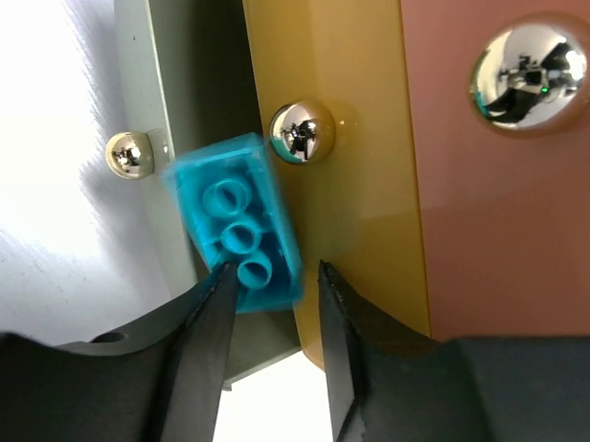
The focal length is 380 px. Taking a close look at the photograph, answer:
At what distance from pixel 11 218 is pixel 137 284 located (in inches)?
2.96

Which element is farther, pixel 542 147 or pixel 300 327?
pixel 300 327

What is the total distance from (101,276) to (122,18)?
0.14 m

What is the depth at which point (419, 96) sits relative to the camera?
0.10 m

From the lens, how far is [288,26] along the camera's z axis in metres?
0.13

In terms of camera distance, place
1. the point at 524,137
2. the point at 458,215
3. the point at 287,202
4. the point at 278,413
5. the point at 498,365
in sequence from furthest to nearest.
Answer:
the point at 278,413
the point at 287,202
the point at 458,215
the point at 524,137
the point at 498,365

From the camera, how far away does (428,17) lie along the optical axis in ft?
0.29

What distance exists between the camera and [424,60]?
0.302 ft

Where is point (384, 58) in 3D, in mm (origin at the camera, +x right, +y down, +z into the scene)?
(24, -44, 102)

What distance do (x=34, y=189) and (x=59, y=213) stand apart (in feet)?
0.06

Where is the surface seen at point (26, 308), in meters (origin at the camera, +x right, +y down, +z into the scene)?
(-0.147, 0.048, 0.201)

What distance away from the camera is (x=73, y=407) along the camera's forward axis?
0.145 feet

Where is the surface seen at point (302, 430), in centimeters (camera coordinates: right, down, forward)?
(0.6, 17.5, 30.7)

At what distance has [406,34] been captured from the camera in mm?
95

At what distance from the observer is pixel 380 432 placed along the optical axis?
6.2 centimetres

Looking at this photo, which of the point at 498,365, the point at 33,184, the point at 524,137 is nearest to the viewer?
the point at 498,365

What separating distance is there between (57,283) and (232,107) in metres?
0.14

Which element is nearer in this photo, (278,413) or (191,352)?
(191,352)

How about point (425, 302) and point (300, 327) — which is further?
point (300, 327)

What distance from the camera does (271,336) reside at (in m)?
0.17

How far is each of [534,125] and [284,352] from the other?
0.14m

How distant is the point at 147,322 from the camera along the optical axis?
8.5 cm
